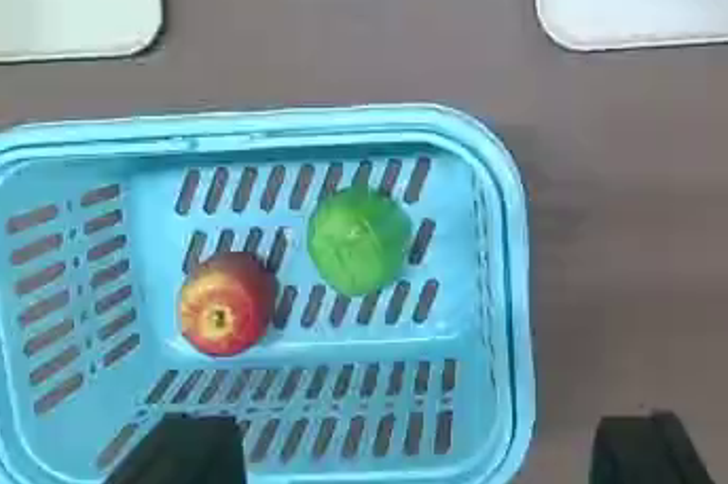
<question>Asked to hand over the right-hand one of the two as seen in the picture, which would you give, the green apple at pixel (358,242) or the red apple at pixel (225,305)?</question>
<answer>the green apple</answer>
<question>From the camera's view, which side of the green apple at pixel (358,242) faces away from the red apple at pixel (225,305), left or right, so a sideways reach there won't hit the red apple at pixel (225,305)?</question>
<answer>right</answer>
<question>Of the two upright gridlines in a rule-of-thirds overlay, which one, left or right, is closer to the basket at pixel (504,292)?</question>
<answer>right</answer>
